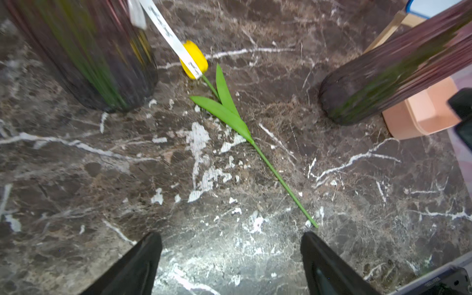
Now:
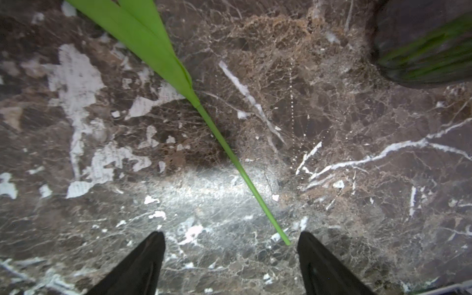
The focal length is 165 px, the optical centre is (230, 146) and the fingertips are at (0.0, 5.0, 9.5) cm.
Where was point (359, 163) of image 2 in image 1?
[339, 168]
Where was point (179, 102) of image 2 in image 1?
[243, 143]
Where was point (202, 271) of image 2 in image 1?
[267, 255]
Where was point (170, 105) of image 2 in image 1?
[239, 145]
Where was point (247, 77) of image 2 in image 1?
[272, 129]
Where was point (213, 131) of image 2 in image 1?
[261, 156]
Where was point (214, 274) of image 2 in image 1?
[275, 258]
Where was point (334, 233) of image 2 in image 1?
[343, 218]
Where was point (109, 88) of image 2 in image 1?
[211, 139]
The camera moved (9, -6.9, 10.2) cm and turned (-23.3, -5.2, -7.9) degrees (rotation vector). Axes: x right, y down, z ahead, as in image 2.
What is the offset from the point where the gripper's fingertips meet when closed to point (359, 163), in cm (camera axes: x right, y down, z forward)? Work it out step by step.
Same point in image 1: (339, 168)
Lens distortion: small
With the camera's turn undone = (339, 168) rotated by (23.3, 5.2, 7.9) degrees = (364, 116)
Shift in y = 116 − 163 = -47 px
Pixels from centre = 116 − 146 = -30 px
Depth = (focal length × move down − pixels from centre × move ahead) ÷ shift = (165 × (-6.9) − (-30) × 10.2) ÷ (-47) = (-1138.5 − (-306)) ÷ (-47) = -832.5 ÷ (-47) = 17.7 cm
Right of the camera ≈ 13.8 cm
Down from the camera ≈ 1.6 cm
Offset = (right, down, depth) − fingertips = (13.8, 1.6, 17.7) − (0.0, 5.0, 9.5) = (13.8, -3.4, 8.2) cm
Between the fingers? no
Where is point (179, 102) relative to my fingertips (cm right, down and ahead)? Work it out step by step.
Same point in image 1: (243, 143)
Lens distortion: small
With the camera's turn undone = (243, 143) rotated by (23.3, 5.2, 7.9) degrees = (266, 74)
Shift in x = 266 − 179 = 87 px
Pixels from centre = 266 − 230 = 36 px
Depth = (focal length × move right − pixels from centre × move ahead) ÷ shift = (165 × 9 − 36 × 10.2) ÷ 87 = (1485 − 367.2) ÷ 87 = 1117.8 ÷ 87 = 12.8 cm
Right of the camera = (x − centre x) × depth ÷ focal length = (179 − 230) × 12.8 ÷ 165 = -4.0 cm
Down from the camera = (y − centre y) × depth ÷ focal length = (102 − 146) × 12.8 ÷ 165 = -3.4 cm
Offset = (right, down, depth) − fingertips = (-4.0, -3.4, 12.8) − (0.0, 5.0, 9.5) = (-4.0, -8.4, 3.3) cm
Between the fingers? no
